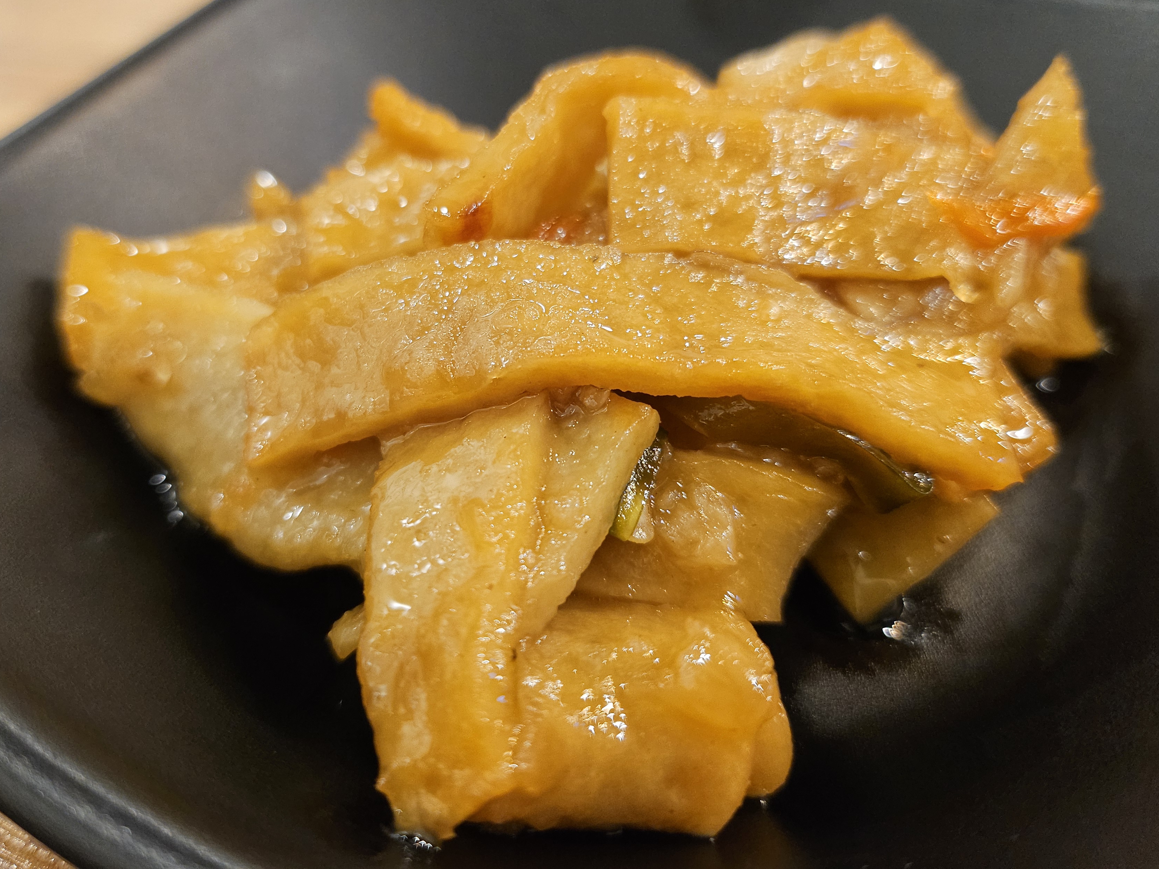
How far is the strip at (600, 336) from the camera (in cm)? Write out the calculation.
Opposite edges: (247, 355), (1010, 375)
Real span ≈ 8.5 cm
Apparent span = √((1010 − 247)² + (375 − 355)²) = 763 px
Focal length ≈ 960 px
Depth = focal length × real span / apparent span = 960 × 8.5 / 763 = 10.7 cm
